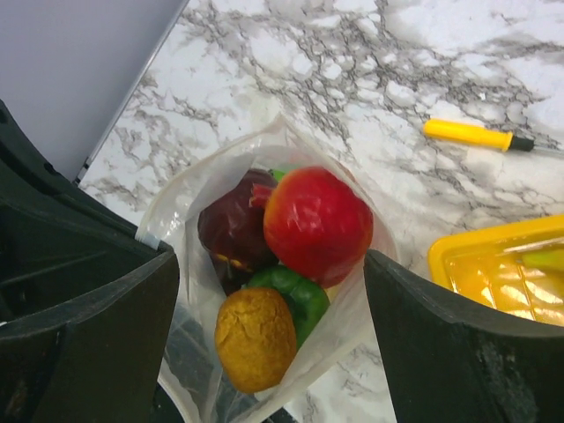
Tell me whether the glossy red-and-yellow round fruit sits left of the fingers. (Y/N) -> N
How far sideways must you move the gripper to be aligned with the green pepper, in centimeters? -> right by 1.1 centimetres
